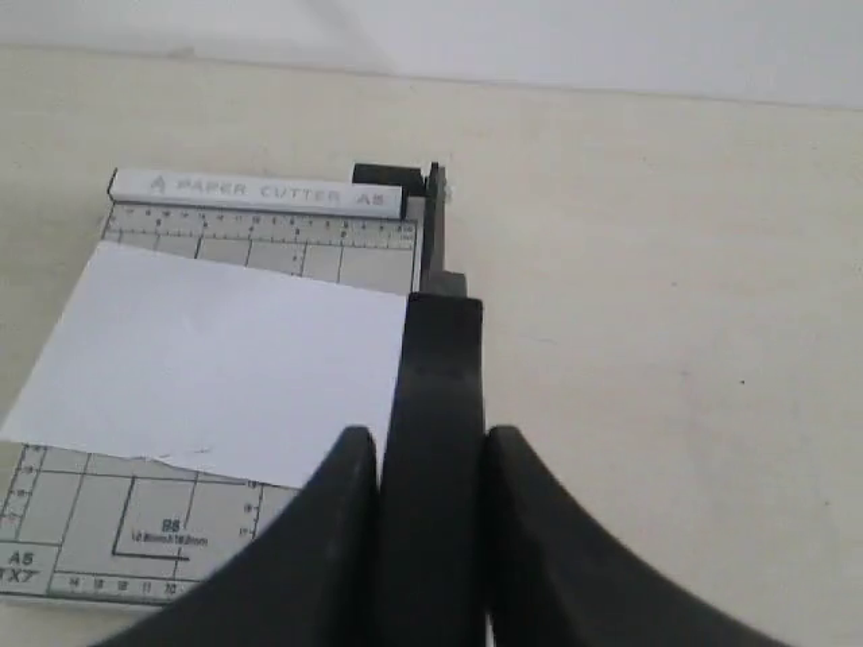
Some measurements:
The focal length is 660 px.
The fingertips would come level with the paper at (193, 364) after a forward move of 19 cm.
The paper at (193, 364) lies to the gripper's left.
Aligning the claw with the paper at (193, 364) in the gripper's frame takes 11 cm to the left and 7 cm down.
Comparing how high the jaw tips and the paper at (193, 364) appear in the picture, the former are lower.
